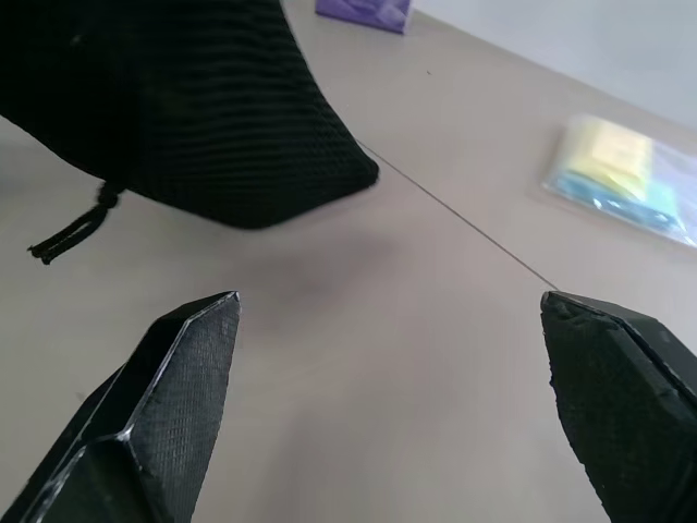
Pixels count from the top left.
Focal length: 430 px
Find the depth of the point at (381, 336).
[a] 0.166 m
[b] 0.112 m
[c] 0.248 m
[a] 0.166 m

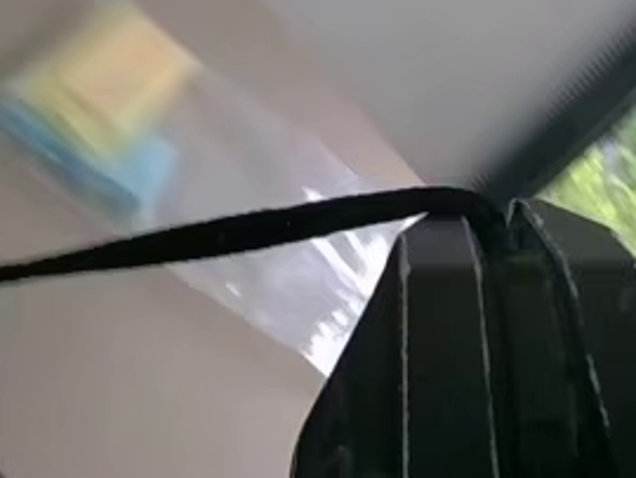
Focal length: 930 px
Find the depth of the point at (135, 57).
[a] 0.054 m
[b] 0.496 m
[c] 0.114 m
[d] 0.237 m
[b] 0.496 m

